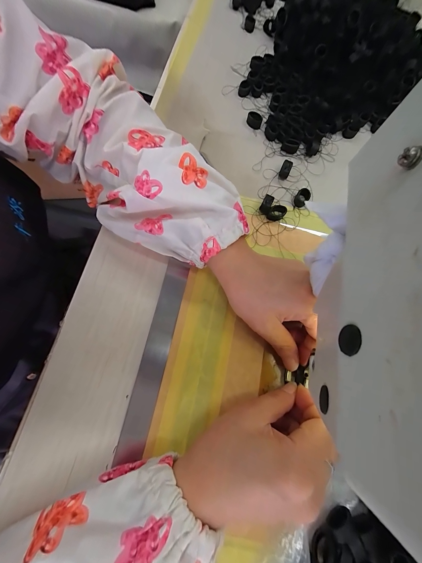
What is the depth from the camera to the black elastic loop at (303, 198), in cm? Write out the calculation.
Edges: (307, 188), (294, 207)
Actual size across the line of sight ≈ 2.6 cm
Size in pixels = √((307 - 294)² + (207 - 188)²) = 23 px
Focal length ≈ 220 px
Distance from the camera = focal length × actual size / size in pixels = 220 × 2.6 / 23 = 24.9 cm
